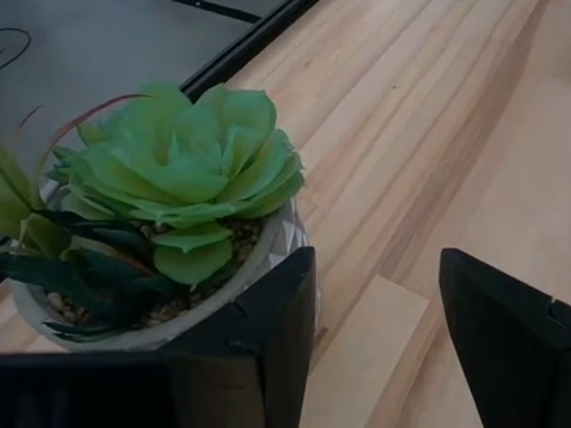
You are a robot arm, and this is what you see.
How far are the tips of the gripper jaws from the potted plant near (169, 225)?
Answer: about 8.9 cm
